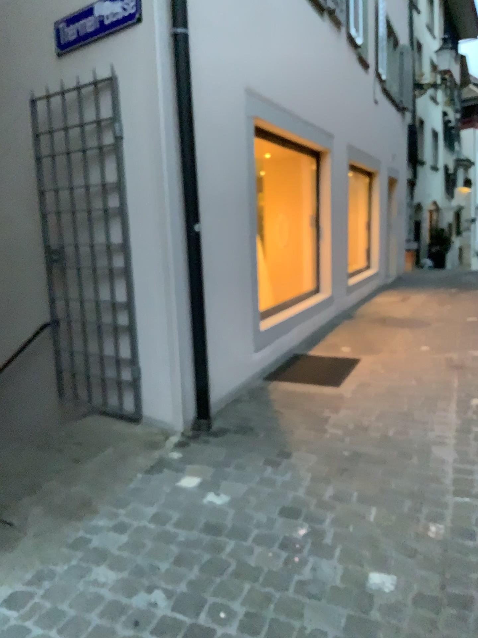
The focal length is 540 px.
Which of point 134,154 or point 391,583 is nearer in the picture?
point 391,583

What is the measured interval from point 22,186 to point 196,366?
208 cm

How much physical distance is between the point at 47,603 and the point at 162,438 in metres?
1.41

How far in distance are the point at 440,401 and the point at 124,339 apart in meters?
2.16

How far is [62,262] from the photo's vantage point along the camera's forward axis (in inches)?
151

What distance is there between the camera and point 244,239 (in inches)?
158

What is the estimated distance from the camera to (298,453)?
2.94 m

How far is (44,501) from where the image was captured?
2.50 metres

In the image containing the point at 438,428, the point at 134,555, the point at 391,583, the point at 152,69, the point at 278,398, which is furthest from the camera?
the point at 278,398

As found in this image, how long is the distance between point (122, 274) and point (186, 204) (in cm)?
64

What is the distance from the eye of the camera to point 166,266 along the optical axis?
3.10 m

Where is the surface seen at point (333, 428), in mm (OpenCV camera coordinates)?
(580, 707, 3258)

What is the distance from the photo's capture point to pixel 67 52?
344 centimetres

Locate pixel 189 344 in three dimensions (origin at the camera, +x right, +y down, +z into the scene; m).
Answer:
(-0.29, 0.19, 3.19)

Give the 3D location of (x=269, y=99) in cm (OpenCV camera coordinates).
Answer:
(25, -171, 434)

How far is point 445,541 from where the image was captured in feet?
6.98

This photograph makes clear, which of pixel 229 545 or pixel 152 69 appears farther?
pixel 152 69

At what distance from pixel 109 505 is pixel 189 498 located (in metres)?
0.36

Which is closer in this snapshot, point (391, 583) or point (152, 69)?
point (391, 583)

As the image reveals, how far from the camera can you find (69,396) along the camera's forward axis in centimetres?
396

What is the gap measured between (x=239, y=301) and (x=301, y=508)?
184cm

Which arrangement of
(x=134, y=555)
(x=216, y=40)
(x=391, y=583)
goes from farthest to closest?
(x=216, y=40)
(x=134, y=555)
(x=391, y=583)

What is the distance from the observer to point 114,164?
130 inches
